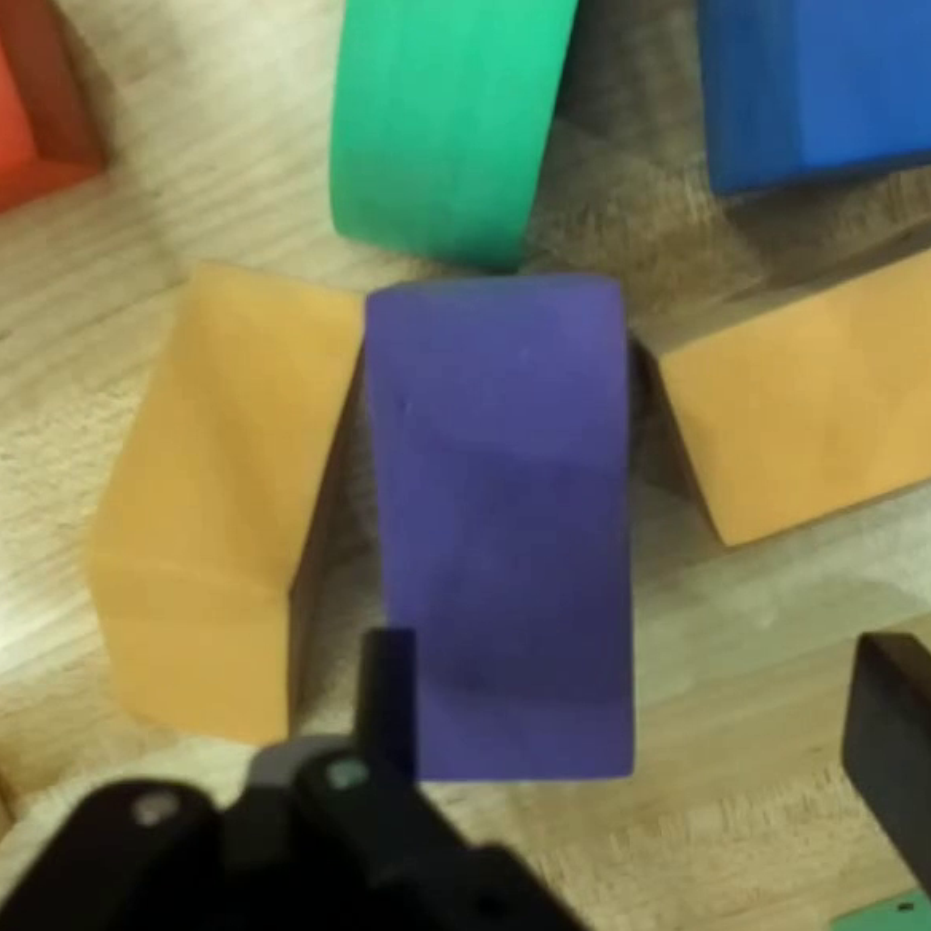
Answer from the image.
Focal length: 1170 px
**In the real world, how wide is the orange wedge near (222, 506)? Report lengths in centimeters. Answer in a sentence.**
From the image, the width of the orange wedge near (222, 506) is estimated at 3.9 cm.

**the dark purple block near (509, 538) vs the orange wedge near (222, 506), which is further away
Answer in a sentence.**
Checking the dark purple block near (509, 538) against the orange wedge near (222, 506), the farther from the camera turns out to be the orange wedge.

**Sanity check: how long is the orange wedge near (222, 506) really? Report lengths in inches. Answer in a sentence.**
The real-world length of the orange wedge near (222, 506) comes to approximately 3.9 in.

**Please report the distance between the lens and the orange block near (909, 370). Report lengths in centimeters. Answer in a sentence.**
Seen from the camera, the orange block near (909, 370) lies at a depth of 20.1 cm.

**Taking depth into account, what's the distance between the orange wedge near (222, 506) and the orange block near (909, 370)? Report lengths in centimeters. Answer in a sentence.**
Measured point to point, the orange wedge near (222, 506) and the orange block near (909, 370) are 12.4 cm apart.

